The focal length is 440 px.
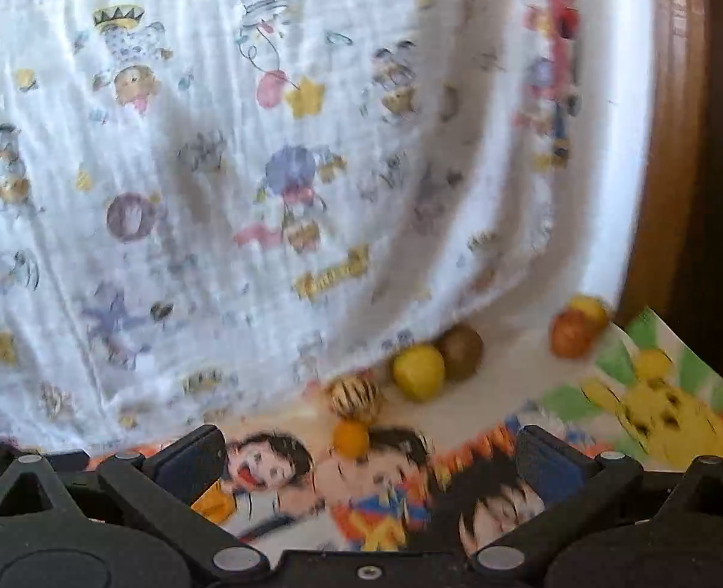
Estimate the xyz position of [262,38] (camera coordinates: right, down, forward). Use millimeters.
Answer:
(-70, -182, 279)

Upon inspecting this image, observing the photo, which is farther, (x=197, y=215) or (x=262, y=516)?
(x=262, y=516)

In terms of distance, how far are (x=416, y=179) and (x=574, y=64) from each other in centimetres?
29.2

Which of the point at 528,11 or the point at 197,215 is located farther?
the point at 528,11

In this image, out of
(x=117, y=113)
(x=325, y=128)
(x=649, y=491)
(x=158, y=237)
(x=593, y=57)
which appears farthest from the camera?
(x=593, y=57)

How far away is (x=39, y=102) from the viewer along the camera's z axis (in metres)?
0.22

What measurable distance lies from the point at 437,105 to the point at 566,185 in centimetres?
26.3

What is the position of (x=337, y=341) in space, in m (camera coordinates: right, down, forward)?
(-0.023, 0.044, 0.425)

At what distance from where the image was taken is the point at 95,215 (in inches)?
10.69

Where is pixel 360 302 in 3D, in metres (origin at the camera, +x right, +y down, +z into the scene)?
(-0.001, 0.007, 0.414)

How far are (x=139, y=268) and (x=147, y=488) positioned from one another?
0.27m

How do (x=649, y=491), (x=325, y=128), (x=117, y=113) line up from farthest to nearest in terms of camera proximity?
(x=325, y=128), (x=117, y=113), (x=649, y=491)

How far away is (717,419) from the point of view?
0.41 meters

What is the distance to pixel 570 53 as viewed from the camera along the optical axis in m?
0.45

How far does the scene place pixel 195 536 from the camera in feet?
0.18

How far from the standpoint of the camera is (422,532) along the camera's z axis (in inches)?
12.95

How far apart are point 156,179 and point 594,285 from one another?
596 mm

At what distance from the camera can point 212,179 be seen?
302 millimetres

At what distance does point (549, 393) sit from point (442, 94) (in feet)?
1.14

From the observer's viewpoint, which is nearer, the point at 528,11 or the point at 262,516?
the point at 262,516

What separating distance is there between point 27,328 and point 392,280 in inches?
12.99

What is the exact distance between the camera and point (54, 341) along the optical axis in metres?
0.29

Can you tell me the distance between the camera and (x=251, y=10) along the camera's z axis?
26.7 centimetres
